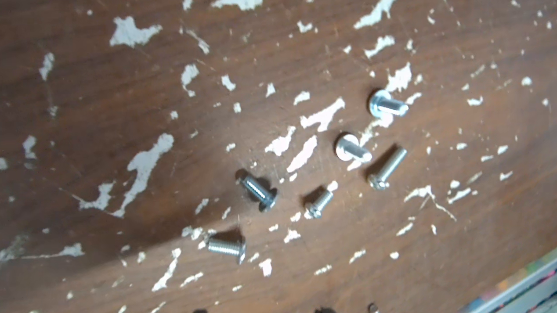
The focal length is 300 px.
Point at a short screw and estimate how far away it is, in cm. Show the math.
Location: (385, 104)
Endpoints: (370, 97), (399, 116)
Span in the image = √((399 − 370)² + (116 − 97)²) = 35 px
Physical span ≈ 1.5 cm
Distance = focal length × physical span ÷ span in the image = 300 × 1.5 ÷ 35 = 12.9 cm
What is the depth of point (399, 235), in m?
0.169
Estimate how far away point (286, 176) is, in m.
0.130
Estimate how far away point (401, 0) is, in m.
0.124
